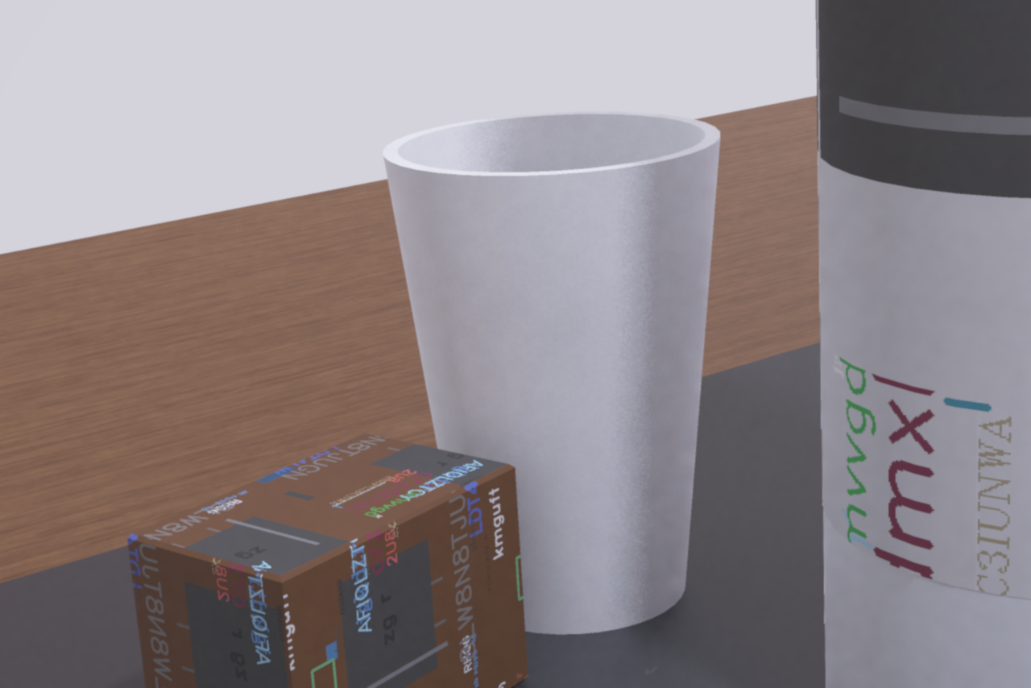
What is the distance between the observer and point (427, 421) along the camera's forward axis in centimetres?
328.5

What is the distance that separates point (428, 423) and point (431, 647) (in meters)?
2.931

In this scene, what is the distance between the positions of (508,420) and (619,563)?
0.128ft

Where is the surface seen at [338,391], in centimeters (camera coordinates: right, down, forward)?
(-32.0, 8.7, 347.8)

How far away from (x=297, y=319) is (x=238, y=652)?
3669 millimetres

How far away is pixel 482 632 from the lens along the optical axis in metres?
0.361

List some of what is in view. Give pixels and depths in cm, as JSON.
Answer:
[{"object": "box", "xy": [340, 577], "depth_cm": 32.7}]

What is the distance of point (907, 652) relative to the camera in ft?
1.051

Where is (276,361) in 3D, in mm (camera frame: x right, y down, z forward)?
(-459, 33, 3688)

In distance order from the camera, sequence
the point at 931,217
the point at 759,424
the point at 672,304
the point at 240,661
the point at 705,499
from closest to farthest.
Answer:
the point at 931,217 < the point at 240,661 < the point at 672,304 < the point at 705,499 < the point at 759,424

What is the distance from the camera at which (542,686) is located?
1.221 ft

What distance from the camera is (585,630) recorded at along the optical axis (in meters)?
0.394

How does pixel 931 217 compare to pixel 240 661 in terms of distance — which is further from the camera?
pixel 240 661

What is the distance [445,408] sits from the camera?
38.9 centimetres

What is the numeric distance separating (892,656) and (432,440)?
287.6 centimetres

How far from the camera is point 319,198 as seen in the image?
5141 millimetres

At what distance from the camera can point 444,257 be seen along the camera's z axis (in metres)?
0.372

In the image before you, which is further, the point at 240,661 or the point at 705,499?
the point at 705,499
